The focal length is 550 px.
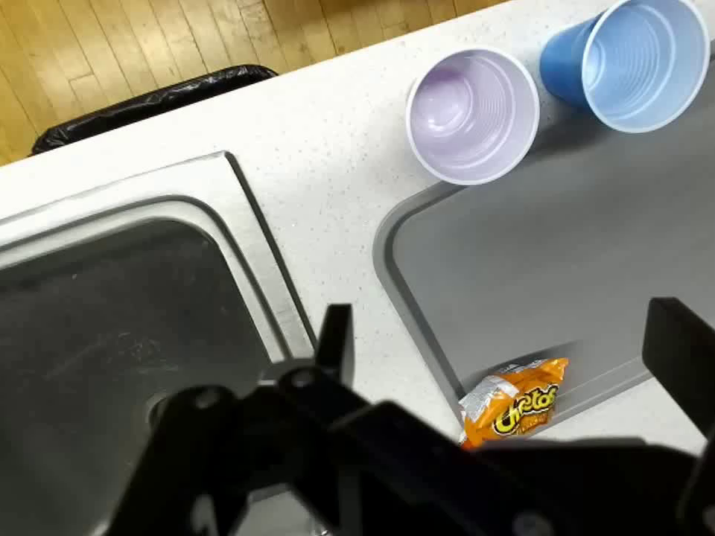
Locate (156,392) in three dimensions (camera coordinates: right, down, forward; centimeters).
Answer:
(-25.2, 15.7, 70.6)

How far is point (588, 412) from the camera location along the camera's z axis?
1.953 feet

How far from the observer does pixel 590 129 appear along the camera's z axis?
483 mm

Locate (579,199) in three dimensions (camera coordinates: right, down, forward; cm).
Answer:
(21.1, -6.6, 50.6)

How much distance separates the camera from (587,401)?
58.7 cm

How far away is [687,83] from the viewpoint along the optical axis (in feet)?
1.189

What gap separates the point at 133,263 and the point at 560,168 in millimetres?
472

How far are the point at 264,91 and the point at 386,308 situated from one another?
22.7 cm

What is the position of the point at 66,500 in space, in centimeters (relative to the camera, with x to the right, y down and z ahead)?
(-37.0, 29.8, 72.7)

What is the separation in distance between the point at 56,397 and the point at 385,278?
46.2 cm

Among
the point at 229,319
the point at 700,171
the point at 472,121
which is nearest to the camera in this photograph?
the point at 472,121

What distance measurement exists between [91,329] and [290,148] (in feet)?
1.195

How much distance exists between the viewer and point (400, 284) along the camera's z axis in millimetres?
517

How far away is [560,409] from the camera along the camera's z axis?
59.0 centimetres

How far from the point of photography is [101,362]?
687mm

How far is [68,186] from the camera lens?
0.480 meters

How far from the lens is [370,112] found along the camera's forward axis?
471 millimetres

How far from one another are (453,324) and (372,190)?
16.0cm

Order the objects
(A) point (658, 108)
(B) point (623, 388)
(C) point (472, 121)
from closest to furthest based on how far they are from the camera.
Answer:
(A) point (658, 108) < (C) point (472, 121) < (B) point (623, 388)

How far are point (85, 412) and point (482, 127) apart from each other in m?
0.597

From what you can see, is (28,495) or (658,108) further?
(28,495)

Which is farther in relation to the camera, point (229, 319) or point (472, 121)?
point (229, 319)

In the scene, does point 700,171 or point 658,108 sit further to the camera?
point 700,171
